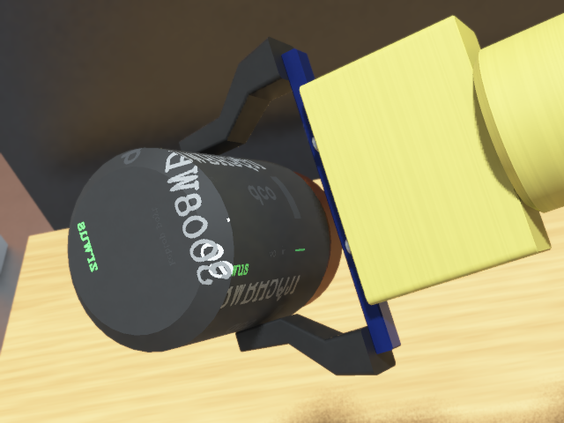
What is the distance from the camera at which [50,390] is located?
0.635m

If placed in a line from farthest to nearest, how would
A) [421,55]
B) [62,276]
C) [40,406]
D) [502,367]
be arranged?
1. [62,276]
2. [40,406]
3. [502,367]
4. [421,55]

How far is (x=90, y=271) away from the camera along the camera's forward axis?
0.801ft

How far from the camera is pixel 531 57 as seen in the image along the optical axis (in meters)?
0.209

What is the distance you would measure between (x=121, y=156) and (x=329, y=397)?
369 mm

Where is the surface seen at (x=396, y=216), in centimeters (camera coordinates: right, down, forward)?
(3.4, 0.1, 23.5)

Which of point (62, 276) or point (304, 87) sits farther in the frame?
point (62, 276)

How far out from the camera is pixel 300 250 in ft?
0.878

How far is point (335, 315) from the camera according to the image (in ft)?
2.024

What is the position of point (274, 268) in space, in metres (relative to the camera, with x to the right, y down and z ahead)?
(-0.002, 0.018, 0.252)

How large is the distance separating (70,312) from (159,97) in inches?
8.11

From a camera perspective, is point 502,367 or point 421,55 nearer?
point 421,55

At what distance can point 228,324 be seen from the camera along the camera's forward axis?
0.245m

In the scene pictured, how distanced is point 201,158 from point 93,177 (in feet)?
0.113

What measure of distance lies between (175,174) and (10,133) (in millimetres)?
564

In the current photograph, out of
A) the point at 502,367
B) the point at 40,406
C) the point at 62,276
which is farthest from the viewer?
the point at 62,276

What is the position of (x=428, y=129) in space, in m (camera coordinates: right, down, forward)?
(0.043, -0.024, 0.231)

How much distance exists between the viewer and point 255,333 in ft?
0.865

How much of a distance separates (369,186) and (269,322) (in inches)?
2.30

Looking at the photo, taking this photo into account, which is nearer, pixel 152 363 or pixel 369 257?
pixel 369 257

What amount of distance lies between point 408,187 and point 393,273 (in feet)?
0.085

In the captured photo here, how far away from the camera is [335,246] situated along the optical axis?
0.300m

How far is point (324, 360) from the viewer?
0.251 m
